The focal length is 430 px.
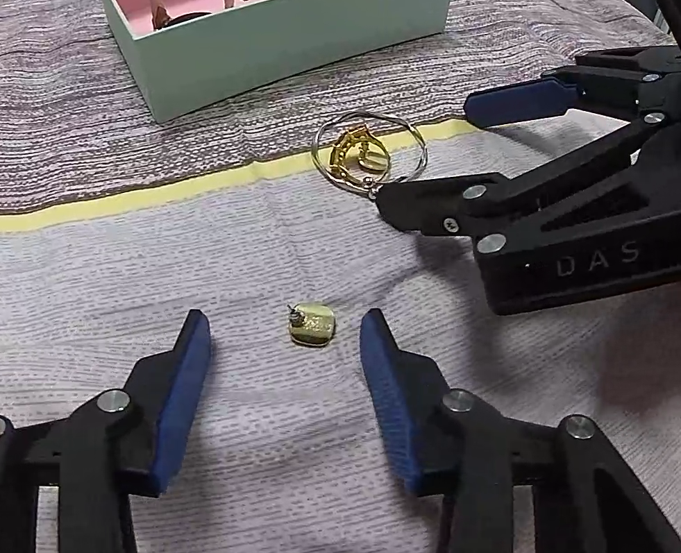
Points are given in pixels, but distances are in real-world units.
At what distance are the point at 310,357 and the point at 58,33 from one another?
0.955 ft

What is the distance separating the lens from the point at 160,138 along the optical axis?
176mm

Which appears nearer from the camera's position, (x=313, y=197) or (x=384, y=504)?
(x=384, y=504)

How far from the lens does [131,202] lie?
6.06 inches

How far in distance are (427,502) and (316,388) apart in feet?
0.147

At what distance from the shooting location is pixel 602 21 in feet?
1.263

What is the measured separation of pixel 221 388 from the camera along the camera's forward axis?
112mm

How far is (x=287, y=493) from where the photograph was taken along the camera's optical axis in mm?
100

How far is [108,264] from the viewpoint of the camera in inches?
5.31

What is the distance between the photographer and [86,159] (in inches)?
6.37

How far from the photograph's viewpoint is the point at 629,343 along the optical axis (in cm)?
13.1

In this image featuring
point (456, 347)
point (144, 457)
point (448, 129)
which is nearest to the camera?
point (144, 457)

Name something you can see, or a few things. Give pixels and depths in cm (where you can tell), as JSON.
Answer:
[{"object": "small gold earring", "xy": [312, 325], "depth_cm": 13.0}, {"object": "mint box", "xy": [304, 38], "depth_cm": 19.1}, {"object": "bangle", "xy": [413, 147]}]

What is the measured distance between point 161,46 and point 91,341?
0.124 meters

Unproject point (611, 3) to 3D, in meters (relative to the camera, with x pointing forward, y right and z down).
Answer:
(0.393, 0.379, -0.332)

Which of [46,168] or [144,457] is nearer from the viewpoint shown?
[144,457]

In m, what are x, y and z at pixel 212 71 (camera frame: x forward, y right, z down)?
(0.176, -0.059, -0.095)

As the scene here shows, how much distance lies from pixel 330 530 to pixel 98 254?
119 millimetres
